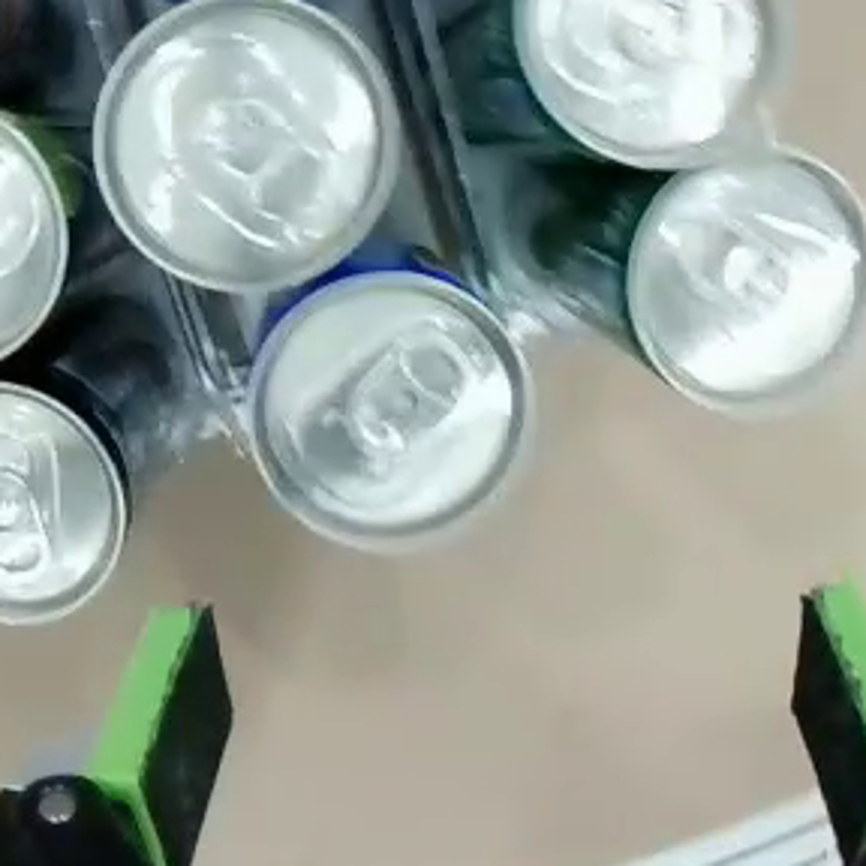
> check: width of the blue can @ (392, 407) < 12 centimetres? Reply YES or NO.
YES
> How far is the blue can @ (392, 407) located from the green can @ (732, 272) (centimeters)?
approx. 6.8 centimetres
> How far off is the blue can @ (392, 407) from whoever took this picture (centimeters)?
approx. 19.3 centimetres
